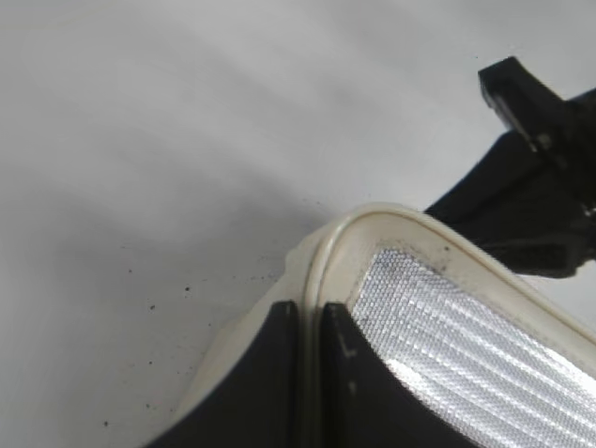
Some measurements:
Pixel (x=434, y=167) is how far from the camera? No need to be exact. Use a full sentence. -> Pixel (x=434, y=167) has a depth from the camera of 12 inches.
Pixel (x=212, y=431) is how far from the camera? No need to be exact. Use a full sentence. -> Pixel (x=212, y=431) has a depth from the camera of 3 inches.
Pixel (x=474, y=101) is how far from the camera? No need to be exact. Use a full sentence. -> Pixel (x=474, y=101) has a depth from the camera of 13 inches.
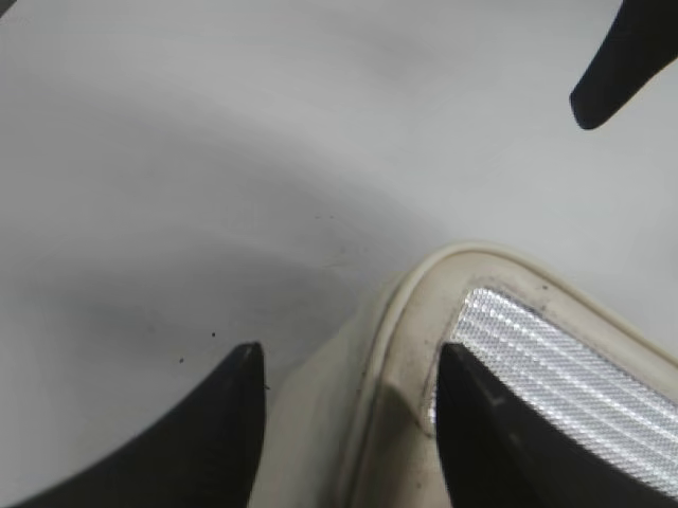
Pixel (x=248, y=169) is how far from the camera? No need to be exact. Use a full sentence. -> Pixel (x=248, y=169) has a depth from the camera of 11 inches.
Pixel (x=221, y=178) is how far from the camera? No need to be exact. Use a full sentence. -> Pixel (x=221, y=178) has a depth from the camera of 11 inches.
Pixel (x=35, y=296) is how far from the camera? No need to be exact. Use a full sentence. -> Pixel (x=35, y=296) has a depth from the camera of 9 inches.
